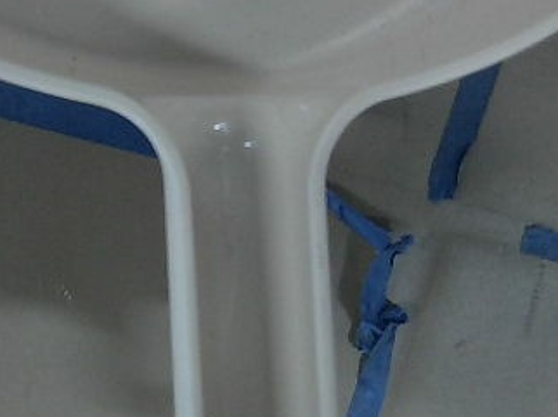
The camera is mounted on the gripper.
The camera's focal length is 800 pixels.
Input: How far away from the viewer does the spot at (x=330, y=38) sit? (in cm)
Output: It's about 21.9 cm away.
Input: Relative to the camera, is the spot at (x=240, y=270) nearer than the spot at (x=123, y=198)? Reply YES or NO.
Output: YES.
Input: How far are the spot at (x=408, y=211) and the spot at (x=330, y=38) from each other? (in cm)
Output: Roughly 5.9 cm in a straight line.
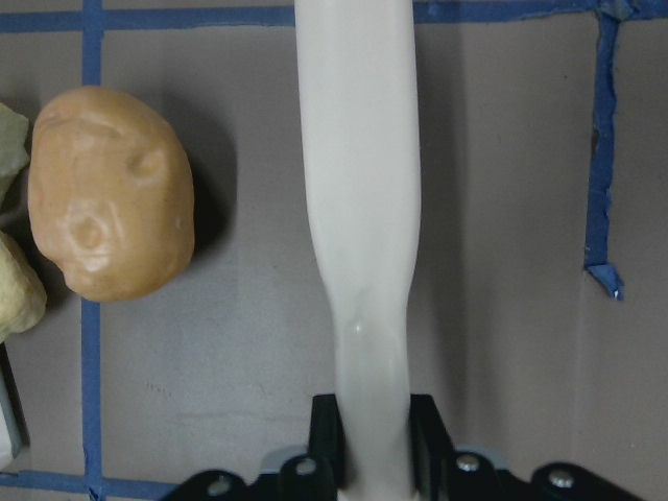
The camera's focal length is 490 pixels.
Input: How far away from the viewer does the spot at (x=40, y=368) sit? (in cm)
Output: It's about 24.9 cm away.
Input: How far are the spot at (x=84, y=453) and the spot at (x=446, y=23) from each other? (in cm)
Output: Roughly 27.6 cm in a straight line.
